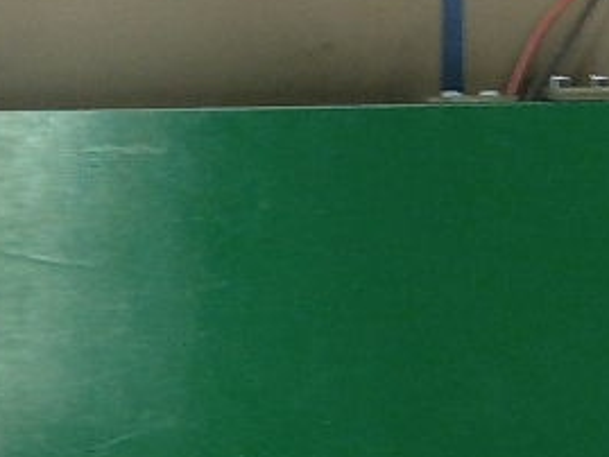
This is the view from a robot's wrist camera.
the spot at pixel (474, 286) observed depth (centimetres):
39.0
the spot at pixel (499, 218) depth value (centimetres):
38.8
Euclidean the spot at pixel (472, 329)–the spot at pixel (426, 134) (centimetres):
7.4
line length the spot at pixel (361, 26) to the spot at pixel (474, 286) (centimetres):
13.5
